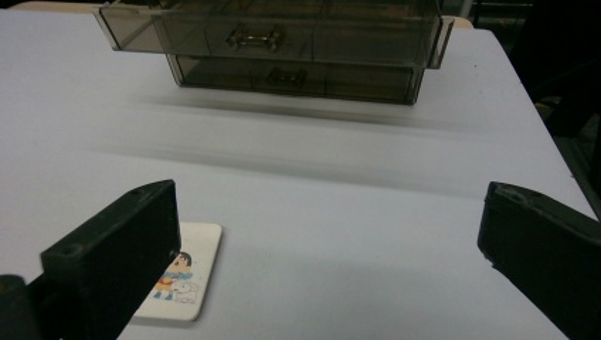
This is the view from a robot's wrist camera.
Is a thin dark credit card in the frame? no
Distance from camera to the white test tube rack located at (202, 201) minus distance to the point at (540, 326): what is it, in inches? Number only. no white test tube rack visible
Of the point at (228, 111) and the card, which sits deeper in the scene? point at (228, 111)
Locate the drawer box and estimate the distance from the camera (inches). (284, 48), 7.7 in
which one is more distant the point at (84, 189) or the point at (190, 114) point at (190, 114)
